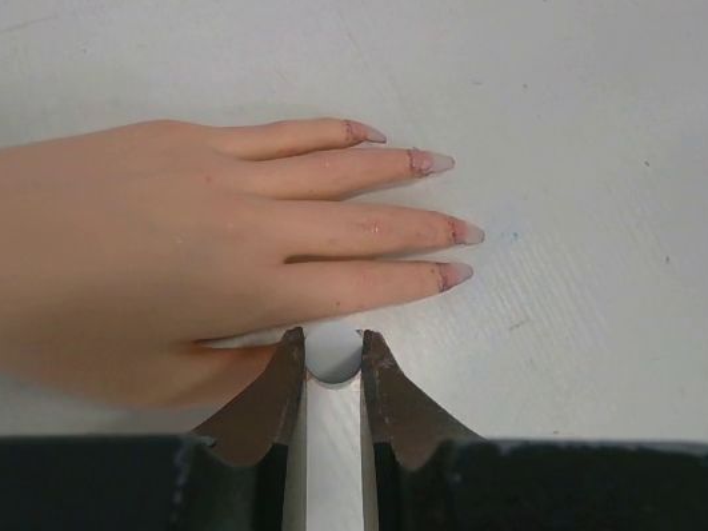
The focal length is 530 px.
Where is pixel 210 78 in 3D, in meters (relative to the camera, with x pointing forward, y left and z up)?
(0.197, 0.054, 0.070)

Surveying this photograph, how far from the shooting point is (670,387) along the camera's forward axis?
0.219 meters

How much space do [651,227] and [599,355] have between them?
0.222 ft

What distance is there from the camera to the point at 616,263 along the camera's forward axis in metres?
0.227

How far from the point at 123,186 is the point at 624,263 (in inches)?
7.91

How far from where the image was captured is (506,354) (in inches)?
7.95

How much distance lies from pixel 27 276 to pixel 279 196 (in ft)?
0.239

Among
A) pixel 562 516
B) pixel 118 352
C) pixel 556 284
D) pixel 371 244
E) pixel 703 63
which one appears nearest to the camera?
pixel 562 516

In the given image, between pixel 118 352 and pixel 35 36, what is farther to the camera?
pixel 35 36

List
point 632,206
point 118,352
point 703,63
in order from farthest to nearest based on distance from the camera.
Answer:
point 703,63 → point 632,206 → point 118,352

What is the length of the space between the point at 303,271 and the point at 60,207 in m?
0.069

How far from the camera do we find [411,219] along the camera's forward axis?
182 mm

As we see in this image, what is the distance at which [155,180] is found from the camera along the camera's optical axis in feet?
0.478

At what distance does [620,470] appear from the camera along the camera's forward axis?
33 millimetres

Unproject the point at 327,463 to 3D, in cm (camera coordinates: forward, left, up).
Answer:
(17.4, 0.9, -6.7)

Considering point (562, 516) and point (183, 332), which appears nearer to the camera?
point (562, 516)

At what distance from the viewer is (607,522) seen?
31 millimetres

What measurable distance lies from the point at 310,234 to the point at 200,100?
0.074m

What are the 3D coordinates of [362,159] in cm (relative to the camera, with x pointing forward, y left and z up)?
(18.4, -0.3, 3.7)

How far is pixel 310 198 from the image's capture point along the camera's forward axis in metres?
0.171

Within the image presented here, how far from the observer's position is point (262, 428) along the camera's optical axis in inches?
3.14

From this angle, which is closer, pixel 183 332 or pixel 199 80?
pixel 183 332

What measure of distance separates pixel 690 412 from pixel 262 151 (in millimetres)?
203
